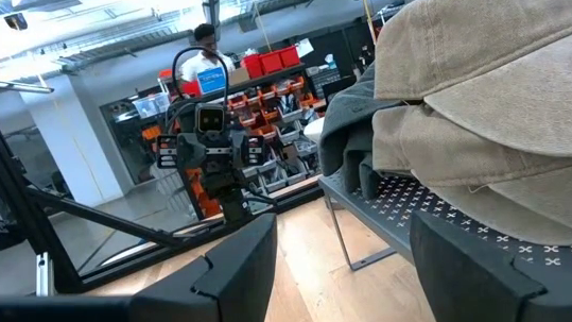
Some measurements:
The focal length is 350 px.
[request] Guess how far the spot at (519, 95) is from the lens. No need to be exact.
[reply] 7 inches
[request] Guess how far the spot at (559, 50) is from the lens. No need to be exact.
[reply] 6 inches
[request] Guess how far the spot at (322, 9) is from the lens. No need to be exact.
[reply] 203 inches
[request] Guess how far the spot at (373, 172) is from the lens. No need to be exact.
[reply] 12 inches
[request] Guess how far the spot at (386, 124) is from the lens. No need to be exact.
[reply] 11 inches
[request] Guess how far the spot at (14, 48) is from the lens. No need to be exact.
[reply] 175 inches
